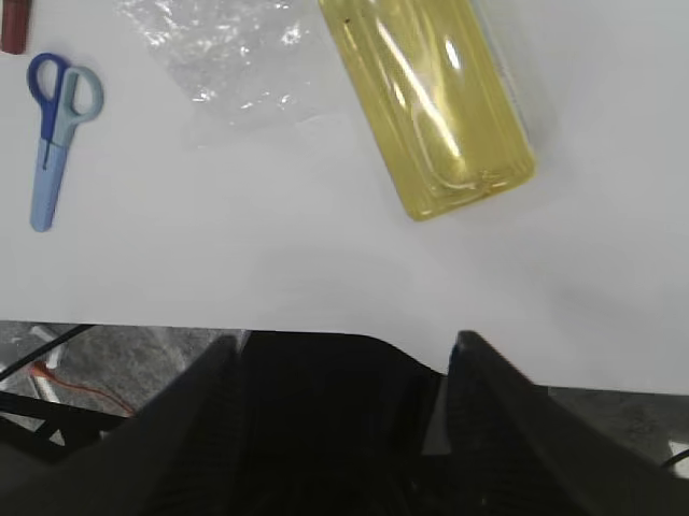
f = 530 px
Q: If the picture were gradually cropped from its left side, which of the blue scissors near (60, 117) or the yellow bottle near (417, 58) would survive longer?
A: the yellow bottle
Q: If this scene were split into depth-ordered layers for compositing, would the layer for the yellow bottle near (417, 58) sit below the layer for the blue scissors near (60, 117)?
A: no
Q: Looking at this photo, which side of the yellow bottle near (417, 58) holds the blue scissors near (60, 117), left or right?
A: left
